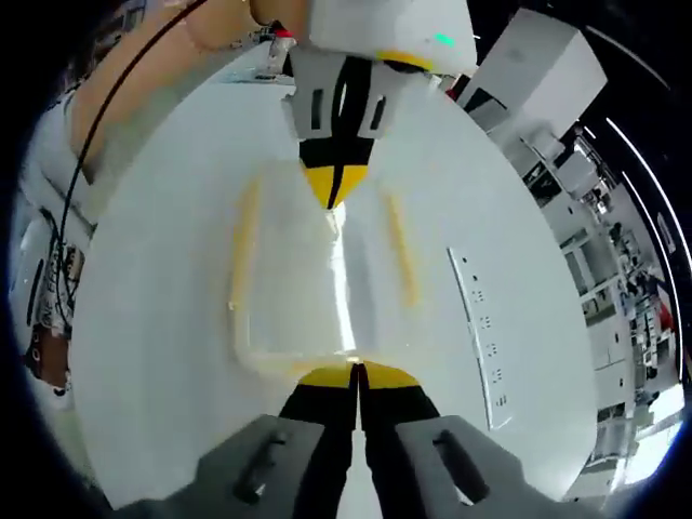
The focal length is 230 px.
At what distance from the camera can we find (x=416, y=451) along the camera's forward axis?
0.144 feet

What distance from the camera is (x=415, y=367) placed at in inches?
9.25

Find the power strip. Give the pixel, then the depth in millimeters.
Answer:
(481, 329), 289 millimeters

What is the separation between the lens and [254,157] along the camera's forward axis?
1.012 ft

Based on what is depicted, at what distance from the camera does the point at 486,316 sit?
302 mm

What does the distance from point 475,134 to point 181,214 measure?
3.341 feet

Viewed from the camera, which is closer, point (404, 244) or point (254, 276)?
point (254, 276)

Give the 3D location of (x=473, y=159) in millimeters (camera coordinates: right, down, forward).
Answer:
(350, -314, 579)

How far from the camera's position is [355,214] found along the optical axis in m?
0.312

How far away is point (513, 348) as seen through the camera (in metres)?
0.291

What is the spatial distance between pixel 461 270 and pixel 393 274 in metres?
0.123

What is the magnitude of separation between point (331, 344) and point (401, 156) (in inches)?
15.29

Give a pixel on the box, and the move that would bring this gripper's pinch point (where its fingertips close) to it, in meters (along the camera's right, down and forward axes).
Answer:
(314, 281), offset (-0.059, -0.035, 0.119)

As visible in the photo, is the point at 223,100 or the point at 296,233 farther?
the point at 223,100

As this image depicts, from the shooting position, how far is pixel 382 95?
0.119m

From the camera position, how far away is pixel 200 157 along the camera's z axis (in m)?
0.277

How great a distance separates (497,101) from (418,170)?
277.3 cm

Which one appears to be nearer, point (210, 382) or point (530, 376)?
point (210, 382)

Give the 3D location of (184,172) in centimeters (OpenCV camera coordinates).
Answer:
(-26.5, -13.9, 25.5)
